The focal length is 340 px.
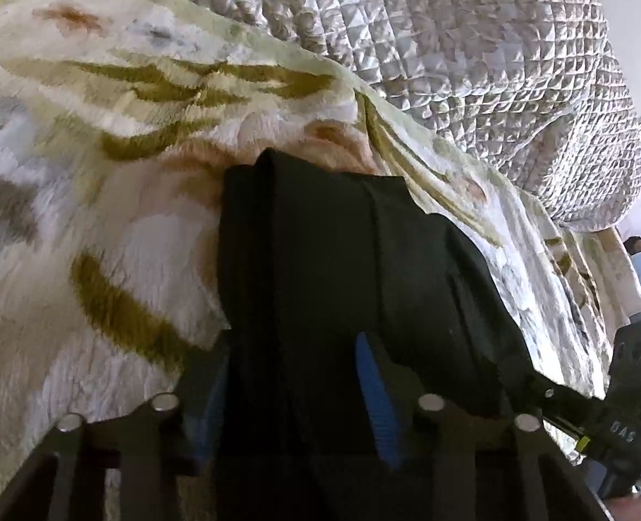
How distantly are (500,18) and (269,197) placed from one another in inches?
18.98

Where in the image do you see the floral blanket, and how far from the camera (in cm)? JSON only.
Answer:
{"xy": [28, 202], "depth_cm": 9.1}

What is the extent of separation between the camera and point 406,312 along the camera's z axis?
0.156m

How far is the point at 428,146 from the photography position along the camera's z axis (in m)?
0.426

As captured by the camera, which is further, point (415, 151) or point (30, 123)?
point (415, 151)

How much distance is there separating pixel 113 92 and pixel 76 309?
0.437 feet

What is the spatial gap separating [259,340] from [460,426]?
0.085 m

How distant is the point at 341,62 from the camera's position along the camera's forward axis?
398 millimetres

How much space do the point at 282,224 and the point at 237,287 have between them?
0.038 metres

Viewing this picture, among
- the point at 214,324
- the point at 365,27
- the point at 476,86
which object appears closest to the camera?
the point at 214,324

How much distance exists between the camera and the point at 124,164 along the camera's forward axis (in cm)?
13.8

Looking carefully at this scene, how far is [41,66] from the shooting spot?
0.114m

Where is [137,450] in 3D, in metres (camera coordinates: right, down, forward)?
(-0.039, 0.042, 0.056)

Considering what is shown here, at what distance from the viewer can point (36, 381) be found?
6.9cm

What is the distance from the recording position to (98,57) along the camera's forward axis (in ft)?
0.488

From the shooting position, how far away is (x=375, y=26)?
1.218 ft

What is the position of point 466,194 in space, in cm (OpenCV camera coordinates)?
(19.3, -8.5, 40.3)

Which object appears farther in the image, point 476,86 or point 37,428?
point 476,86
